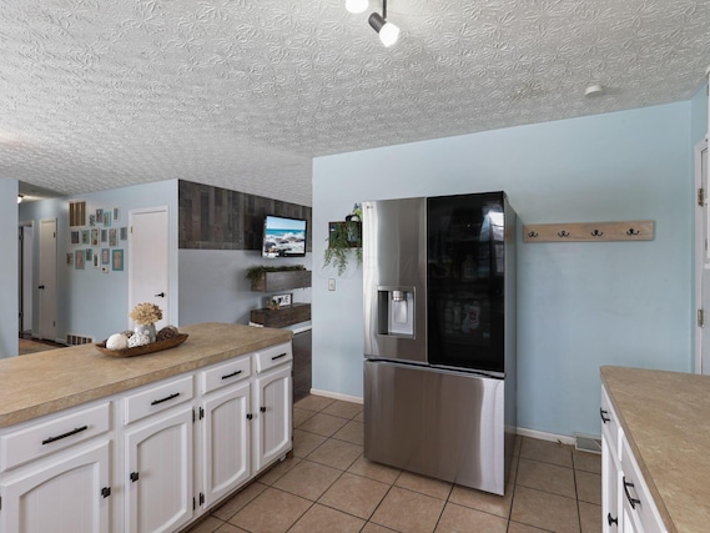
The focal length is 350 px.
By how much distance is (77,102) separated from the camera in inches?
91.3

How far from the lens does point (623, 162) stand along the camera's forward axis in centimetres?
229

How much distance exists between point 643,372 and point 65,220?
737cm

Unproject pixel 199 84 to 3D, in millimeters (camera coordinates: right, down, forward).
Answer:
(-878, -1034, 2031)

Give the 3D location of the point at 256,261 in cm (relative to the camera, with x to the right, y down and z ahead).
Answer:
(-161, -8, 588)

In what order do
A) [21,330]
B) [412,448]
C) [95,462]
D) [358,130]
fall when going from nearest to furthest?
[95,462], [412,448], [358,130], [21,330]

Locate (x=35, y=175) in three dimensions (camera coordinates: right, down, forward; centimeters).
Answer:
(-375, -107, 432)

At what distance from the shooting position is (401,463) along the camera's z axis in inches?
85.4

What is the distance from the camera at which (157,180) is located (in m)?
4.70

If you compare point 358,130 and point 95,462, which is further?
point 358,130

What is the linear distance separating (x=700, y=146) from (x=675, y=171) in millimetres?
245

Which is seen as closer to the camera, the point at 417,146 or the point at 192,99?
the point at 192,99

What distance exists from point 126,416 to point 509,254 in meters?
2.07

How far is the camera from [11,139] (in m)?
3.02

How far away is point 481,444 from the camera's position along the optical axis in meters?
1.94

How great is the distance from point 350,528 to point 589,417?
1843 millimetres

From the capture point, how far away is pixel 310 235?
23.6 feet

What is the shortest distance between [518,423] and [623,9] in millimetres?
2581

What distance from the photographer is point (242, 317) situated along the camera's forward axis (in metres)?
5.62

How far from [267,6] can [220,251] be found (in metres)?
4.20

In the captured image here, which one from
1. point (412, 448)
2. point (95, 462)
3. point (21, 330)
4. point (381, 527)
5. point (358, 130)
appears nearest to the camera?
point (95, 462)

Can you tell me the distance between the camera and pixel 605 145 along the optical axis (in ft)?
7.67
